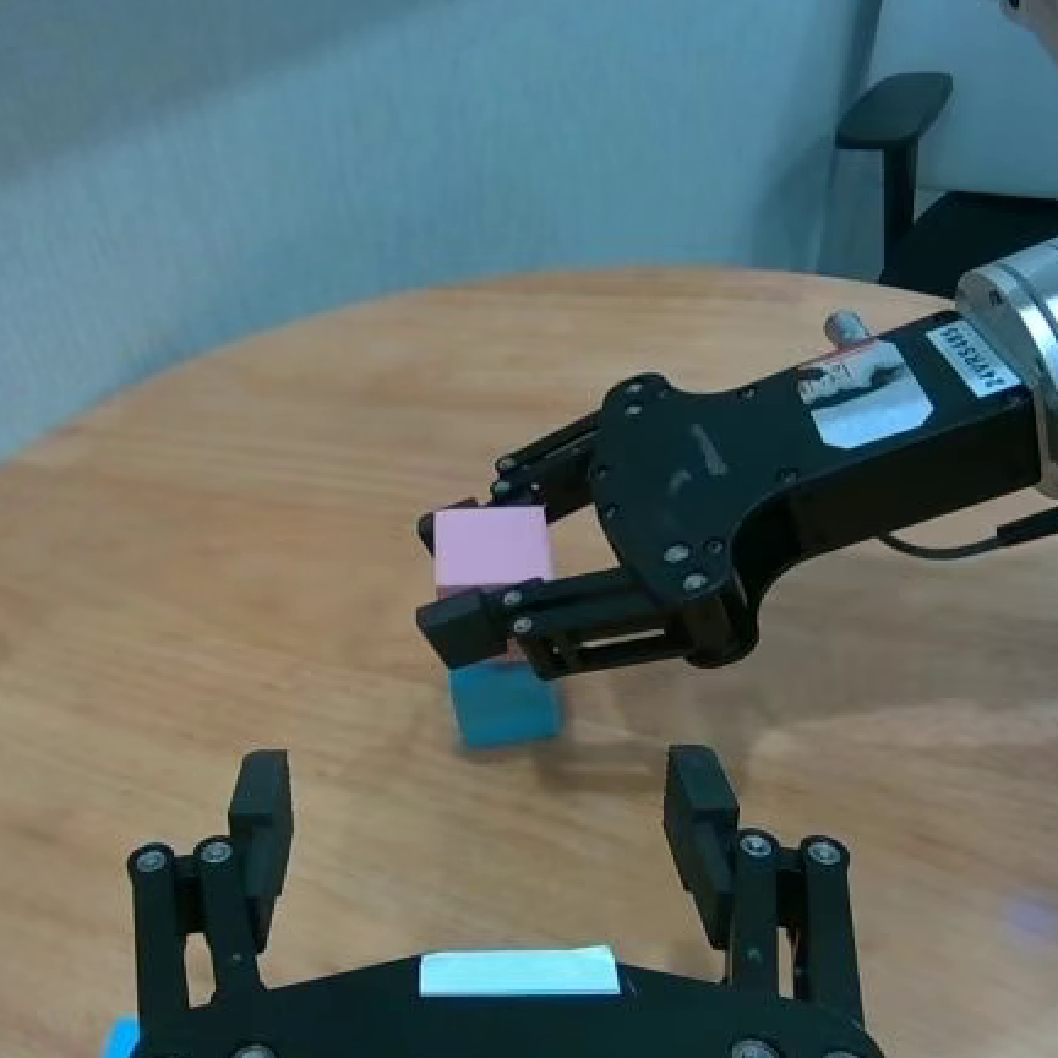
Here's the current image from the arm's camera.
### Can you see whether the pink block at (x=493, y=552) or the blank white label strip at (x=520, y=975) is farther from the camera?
pink block

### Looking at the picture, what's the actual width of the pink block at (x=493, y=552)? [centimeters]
3.1

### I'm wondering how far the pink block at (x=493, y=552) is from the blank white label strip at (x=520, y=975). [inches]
6.0

